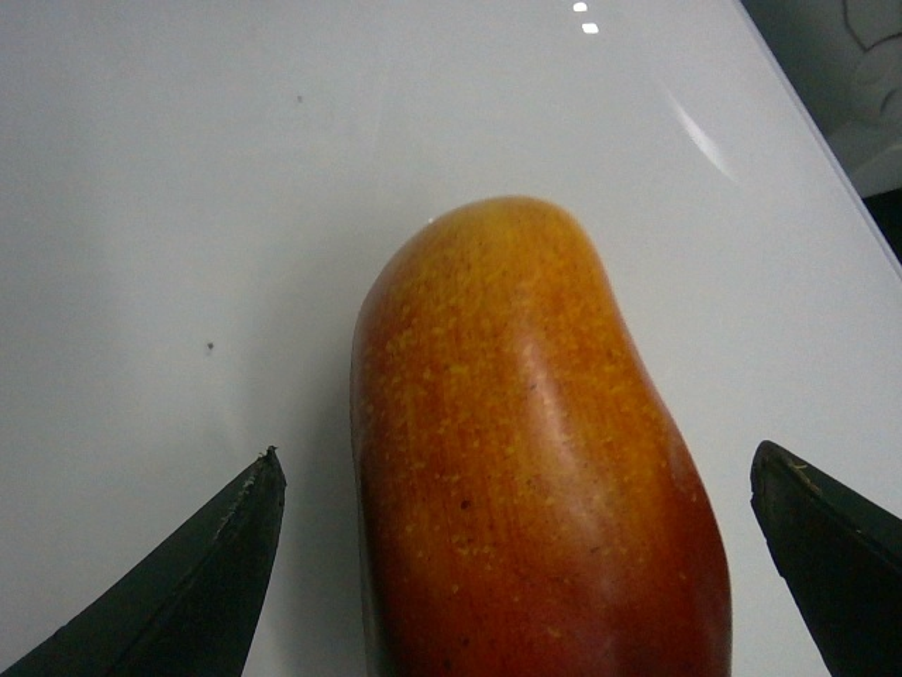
Q: In the wrist image, what vertical offset does the mango located at (529,467) have from the end effector's pointing axis?
A: up by 1.8 cm
